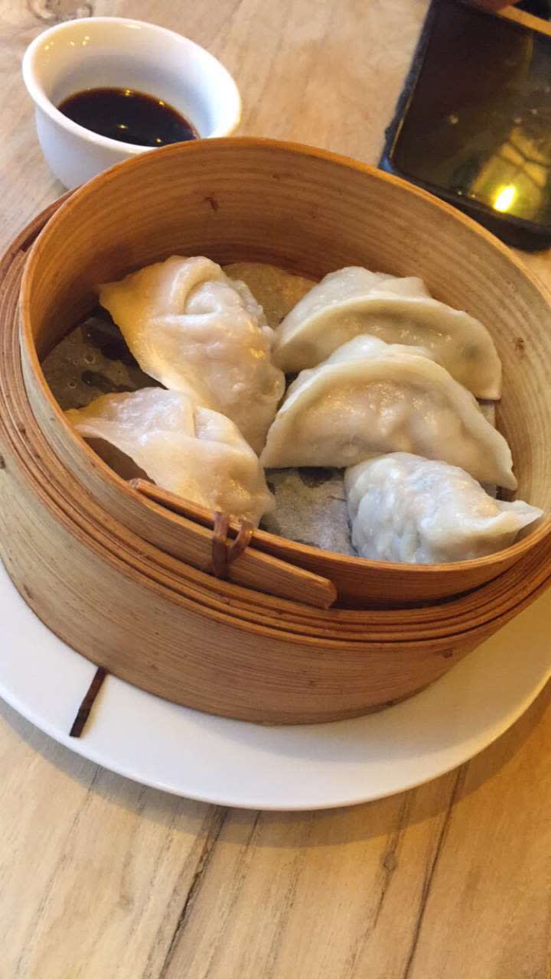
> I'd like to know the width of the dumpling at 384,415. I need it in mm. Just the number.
37
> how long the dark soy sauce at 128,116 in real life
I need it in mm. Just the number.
52
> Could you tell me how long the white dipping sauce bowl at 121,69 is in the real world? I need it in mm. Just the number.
74
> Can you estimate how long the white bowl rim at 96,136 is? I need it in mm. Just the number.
76
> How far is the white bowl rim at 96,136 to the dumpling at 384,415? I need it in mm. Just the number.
140
